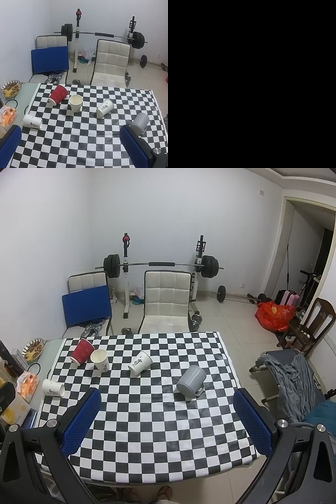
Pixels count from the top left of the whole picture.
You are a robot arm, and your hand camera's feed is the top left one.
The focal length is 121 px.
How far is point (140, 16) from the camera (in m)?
1.74
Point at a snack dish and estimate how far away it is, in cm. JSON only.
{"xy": [11, 87], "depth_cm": 81.7}
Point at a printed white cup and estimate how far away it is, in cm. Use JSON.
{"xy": [105, 107], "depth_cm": 64.6}
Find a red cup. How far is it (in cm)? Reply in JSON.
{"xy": [58, 94], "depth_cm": 72.0}
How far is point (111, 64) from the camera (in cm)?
137.5
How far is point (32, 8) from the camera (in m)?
1.15
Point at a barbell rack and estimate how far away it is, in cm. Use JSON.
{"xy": [100, 35], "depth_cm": 189.4}
